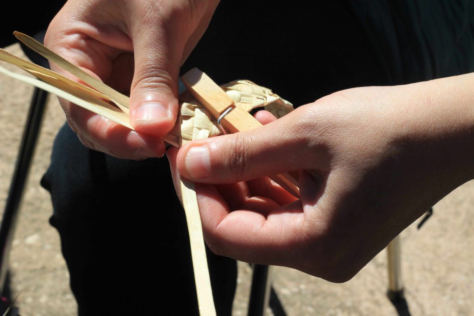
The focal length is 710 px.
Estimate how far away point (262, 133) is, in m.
0.28
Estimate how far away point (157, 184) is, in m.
0.35
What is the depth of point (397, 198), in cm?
27.4
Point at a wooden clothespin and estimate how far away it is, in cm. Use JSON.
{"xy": [231, 117], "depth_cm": 29.6}
